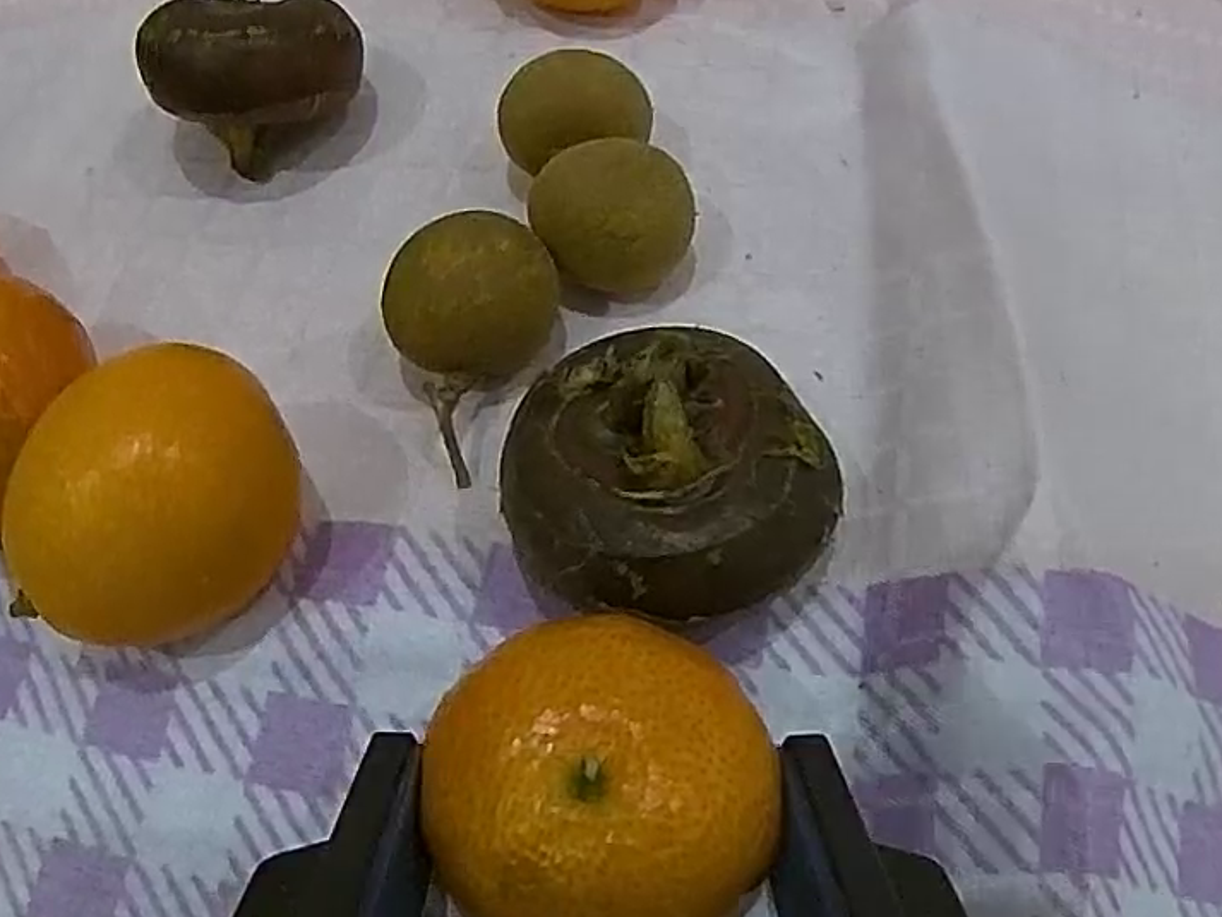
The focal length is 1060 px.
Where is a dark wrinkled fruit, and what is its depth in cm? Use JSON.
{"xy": [664, 480], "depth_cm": 12.2}
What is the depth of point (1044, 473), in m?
0.132
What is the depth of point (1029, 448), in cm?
13.4
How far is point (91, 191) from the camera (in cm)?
18.2
